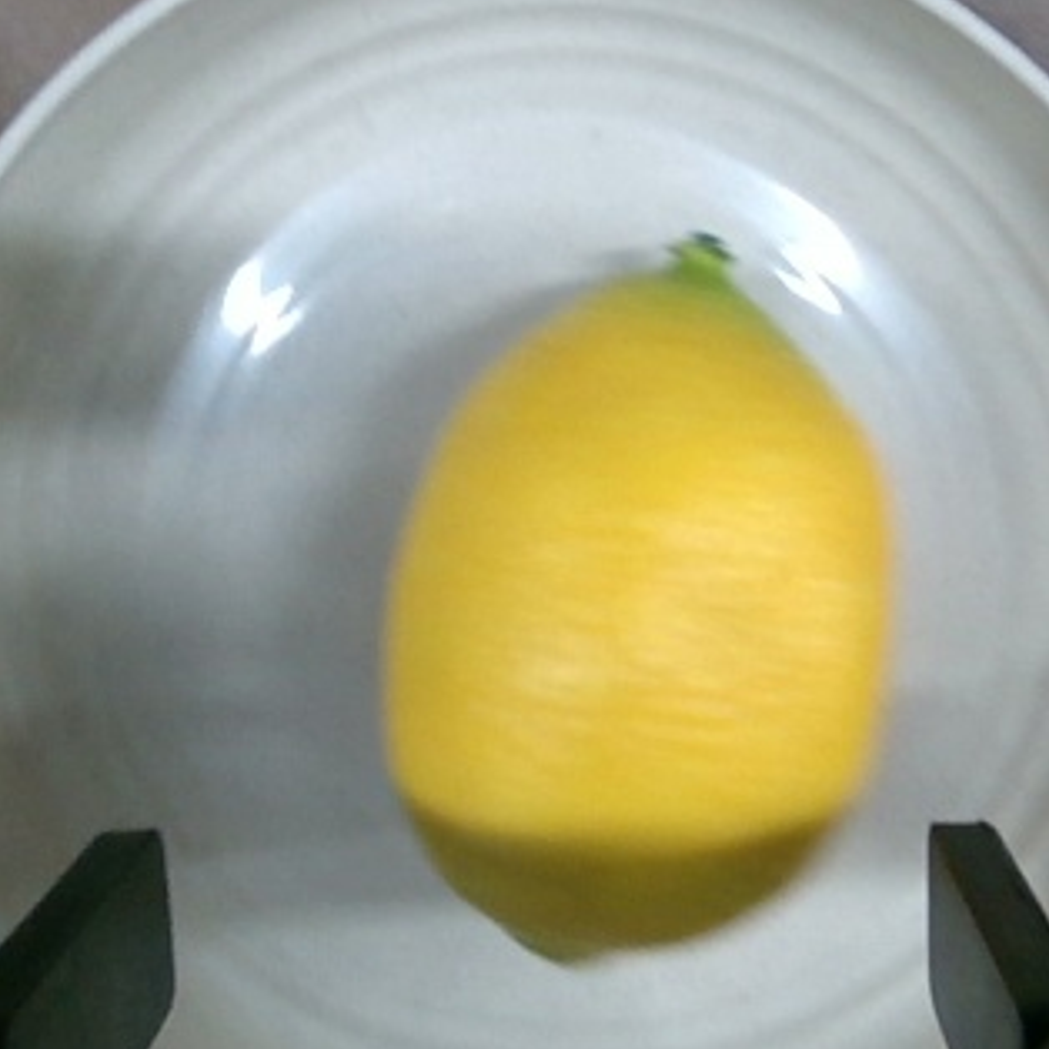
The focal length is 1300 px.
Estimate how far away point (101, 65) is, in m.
0.17
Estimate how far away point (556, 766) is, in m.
0.13
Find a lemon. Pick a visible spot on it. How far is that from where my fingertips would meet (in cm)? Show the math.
Where the fingertips would meet: pixel (551, 843), depth ≈ 16.4 cm
Lemon: pixel (639, 582), depth ≈ 13.0 cm
Ahead = object depth - fingertip depth = 13.0 - 16.4 = -3.4 cm
Right of the fingertips ≈ 1.1 cm
Down from the fingertips ≈ -3.9 cm
Total distance = √(ahead² + right² + down²) = √((-3.4)² + 1.1² + (-3.9)²) = 5.3 cm
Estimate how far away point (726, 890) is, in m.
0.14
